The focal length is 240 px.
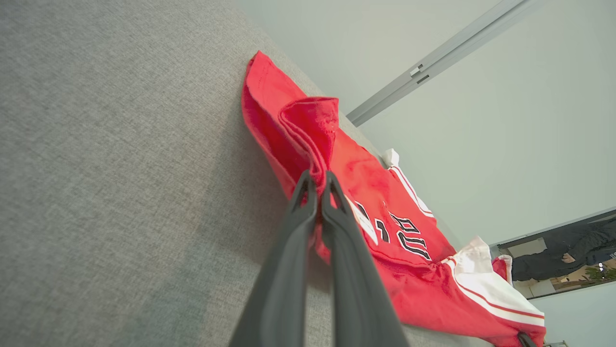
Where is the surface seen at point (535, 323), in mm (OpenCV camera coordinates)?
(274, 191, 262)

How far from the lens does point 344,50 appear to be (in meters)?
0.60

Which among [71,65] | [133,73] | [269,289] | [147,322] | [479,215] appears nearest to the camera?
[269,289]

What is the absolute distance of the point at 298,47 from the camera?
612 millimetres

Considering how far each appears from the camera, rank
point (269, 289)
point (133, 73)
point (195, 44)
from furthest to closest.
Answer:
1. point (195, 44)
2. point (133, 73)
3. point (269, 289)

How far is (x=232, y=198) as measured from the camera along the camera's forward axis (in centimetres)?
15.3

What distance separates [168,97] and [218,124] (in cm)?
3.5

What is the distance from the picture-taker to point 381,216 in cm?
27.7

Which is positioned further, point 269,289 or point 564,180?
point 564,180

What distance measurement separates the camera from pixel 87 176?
0.344 ft

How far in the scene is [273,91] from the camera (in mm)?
233

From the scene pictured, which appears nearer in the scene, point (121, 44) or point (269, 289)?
point (269, 289)

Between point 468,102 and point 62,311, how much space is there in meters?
0.83

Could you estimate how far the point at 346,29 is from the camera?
572 mm

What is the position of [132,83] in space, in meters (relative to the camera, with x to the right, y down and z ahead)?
(-0.106, -0.050, 0.139)

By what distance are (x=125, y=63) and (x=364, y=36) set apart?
0.56 meters

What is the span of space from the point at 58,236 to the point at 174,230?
0.147 feet

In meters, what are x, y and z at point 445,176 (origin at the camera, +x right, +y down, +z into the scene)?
(0.500, 0.042, 0.843)

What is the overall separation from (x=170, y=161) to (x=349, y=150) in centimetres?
22.0

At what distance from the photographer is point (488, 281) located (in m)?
0.29

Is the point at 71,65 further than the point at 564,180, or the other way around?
the point at 564,180

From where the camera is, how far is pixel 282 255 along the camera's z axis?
0.212ft

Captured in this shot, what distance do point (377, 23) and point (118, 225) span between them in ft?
2.08
